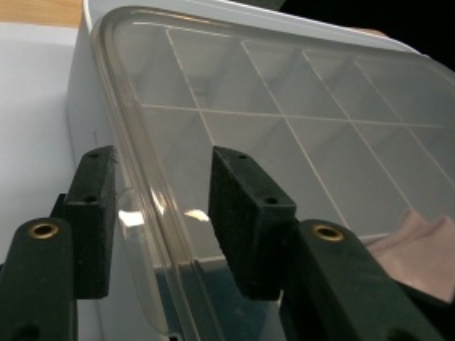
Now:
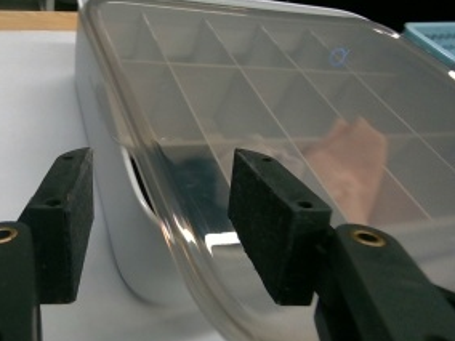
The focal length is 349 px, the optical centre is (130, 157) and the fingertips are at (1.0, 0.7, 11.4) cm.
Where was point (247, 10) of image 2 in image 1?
[291, 36]
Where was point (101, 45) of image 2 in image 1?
[116, 85]
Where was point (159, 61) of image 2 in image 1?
[189, 107]
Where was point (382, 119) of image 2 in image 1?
[440, 191]
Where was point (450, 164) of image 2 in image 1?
out of view
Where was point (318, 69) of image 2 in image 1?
[368, 120]
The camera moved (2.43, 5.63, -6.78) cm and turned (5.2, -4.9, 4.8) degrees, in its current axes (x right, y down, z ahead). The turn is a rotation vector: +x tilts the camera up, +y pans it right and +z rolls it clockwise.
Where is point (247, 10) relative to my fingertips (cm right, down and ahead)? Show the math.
Same point in image 1: (291, 36)
Lens distortion: small
With the camera's turn undone = (291, 36) rotated by (-5.2, 4.9, -4.8) degrees = (314, 52)
Parallax in x = 314 - 247 = 67 px
Pixels from centre = 314 - 130 = 184 px
Depth = (focal length * move right - pixels from centre * move ahead) / parallax = (349 * 2.43 - 184 * (-6.78)) / 67 = (848.07 - (-1247.52)) / 67 = 2095.59 / 67 = 31.3 cm
Right of the camera ≈ 10.6 cm
Down from the camera ≈ -13.3 cm
From the fingertips = (right, down, depth) - fingertips = (10.6, -13.3, 31.3) - (1.0, 0.7, 11.4) = (9.6, -14.0, 19.9) cm
Would closing now pinch that exact spot? no
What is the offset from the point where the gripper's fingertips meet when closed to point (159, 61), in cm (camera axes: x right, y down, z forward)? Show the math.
Same point in image 1: (189, 107)
Lens distortion: small
With the camera's turn undone = (189, 107) rotated by (-5.2, 4.9, -4.8) degrees = (216, 132)
Parallax in y = 132 - 61 = 71 px
Pixels from centre = 132 - 157 = -25 px
Depth = (focal length * move down - pixels from centre * move ahead) / parallax = (349 * 5.63 - (-25) * (-6.78)) / 71 = (1964.87 - 169.5) / 71 = 1795.37 / 71 = 25.3 cm
Right of the camera = (x - centre x) * depth / focal length = (159 - 130) * 25.3 / 349 = 2.1 cm
Down from the camera = (y - centre y) * depth / focal length = (61 - 157) * 25.3 / 349 = -7.0 cm
From the fingertips = (right, down, depth) - fingertips = (2.1, -7.0, 25.3) - (1.0, 0.7, 11.4) = (1.1, -7.7, 13.9) cm
Would closing now pinch that exact spot? no
